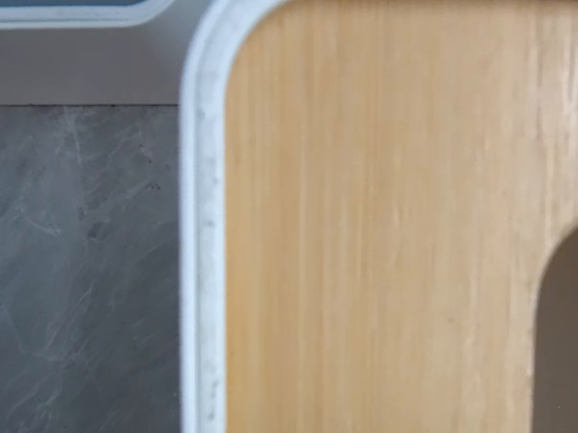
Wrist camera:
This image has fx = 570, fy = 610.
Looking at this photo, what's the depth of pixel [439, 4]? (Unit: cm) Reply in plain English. Estimated at 7.6 cm.
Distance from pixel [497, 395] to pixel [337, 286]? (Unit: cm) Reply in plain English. About 2.6 cm apart.
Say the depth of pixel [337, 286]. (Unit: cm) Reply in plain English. Maybe 7.4 cm.
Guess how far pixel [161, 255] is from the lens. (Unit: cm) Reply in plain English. It's 23.3 cm away.
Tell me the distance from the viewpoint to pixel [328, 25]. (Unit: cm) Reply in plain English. 7.7 cm, roughly.
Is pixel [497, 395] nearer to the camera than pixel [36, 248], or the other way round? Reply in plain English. Pixel [497, 395] is nearer the lens.
